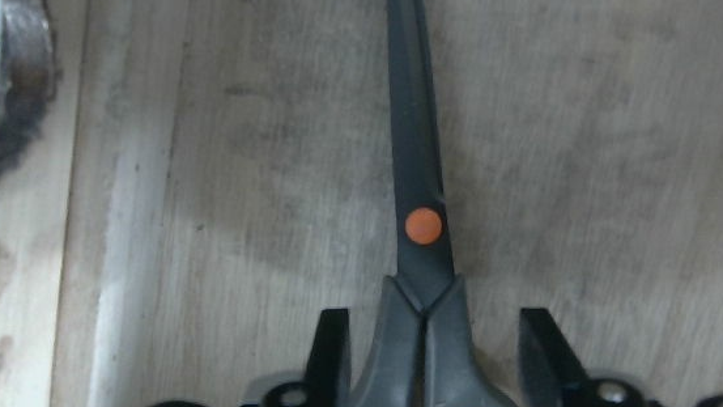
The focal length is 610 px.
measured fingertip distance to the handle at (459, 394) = 17 mm
